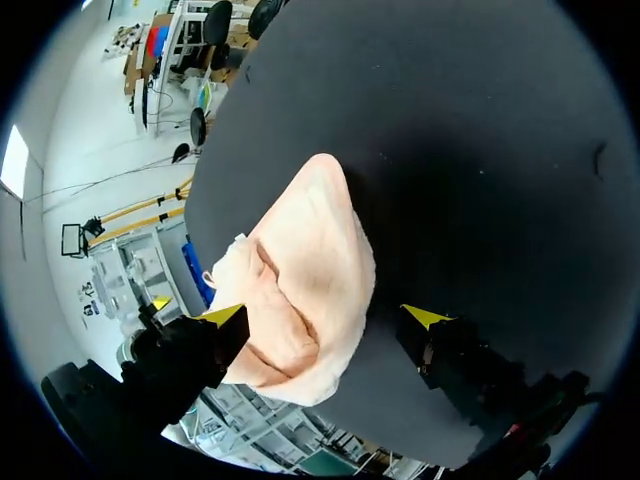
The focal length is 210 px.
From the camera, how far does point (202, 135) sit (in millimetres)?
1147

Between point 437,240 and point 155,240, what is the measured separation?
6.881 ft

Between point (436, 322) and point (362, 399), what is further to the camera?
point (362, 399)

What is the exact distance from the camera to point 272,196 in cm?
19.4

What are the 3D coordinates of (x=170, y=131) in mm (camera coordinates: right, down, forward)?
(-1757, -1204, 1691)

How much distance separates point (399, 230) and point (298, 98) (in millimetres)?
119

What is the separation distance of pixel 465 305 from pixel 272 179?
0.599 ft

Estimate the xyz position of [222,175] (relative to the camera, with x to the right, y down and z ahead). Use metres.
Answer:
(-0.145, -0.088, 0.266)

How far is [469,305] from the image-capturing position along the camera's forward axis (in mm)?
97

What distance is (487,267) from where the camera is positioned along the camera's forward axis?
0.279 ft

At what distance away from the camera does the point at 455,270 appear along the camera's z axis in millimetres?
99

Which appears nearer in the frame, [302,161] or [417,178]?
[417,178]

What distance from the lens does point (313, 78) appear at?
116 mm

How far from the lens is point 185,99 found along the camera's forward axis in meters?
1.62

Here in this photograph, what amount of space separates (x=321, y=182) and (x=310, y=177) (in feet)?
0.04

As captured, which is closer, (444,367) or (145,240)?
(444,367)

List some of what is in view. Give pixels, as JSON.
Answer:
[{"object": "towel", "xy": [310, 271]}]

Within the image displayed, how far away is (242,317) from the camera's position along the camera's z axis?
0.10 m
